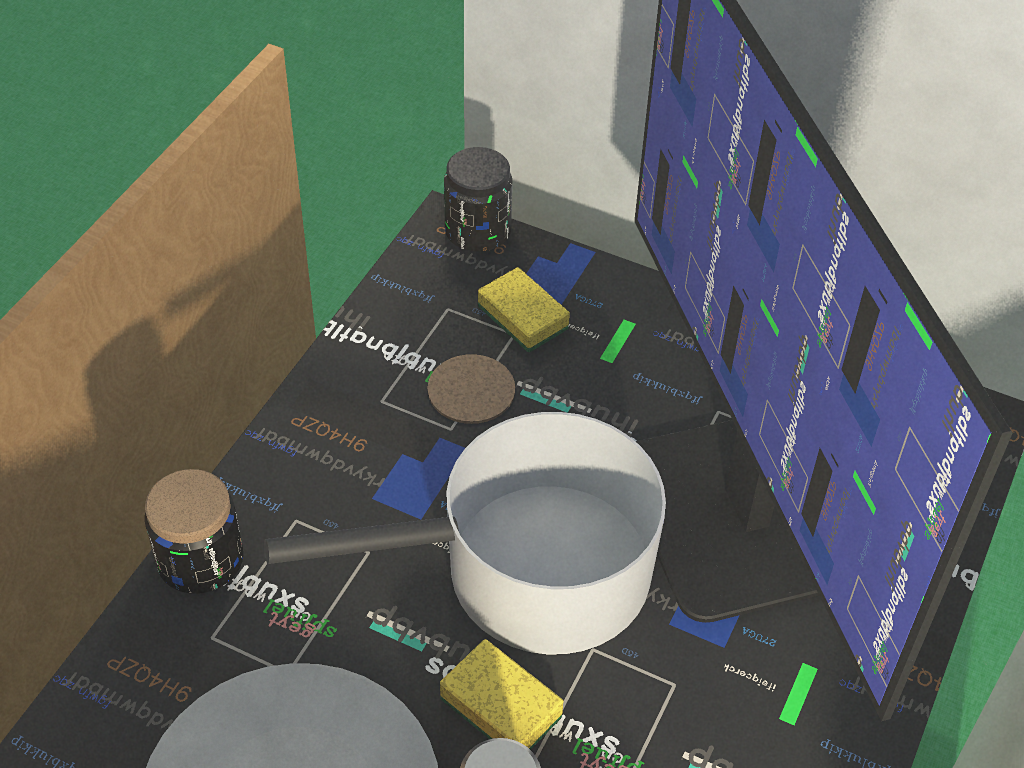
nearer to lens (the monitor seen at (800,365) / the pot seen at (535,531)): the monitor
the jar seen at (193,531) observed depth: 140 centimeters
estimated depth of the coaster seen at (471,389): 164 centimeters
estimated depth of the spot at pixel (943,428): 105 centimeters
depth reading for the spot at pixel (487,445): 148 centimeters
